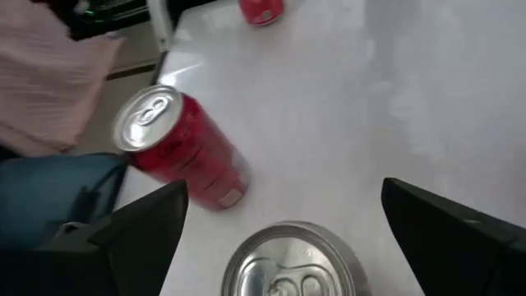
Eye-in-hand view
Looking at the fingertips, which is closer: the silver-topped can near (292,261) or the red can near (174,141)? the silver-topped can
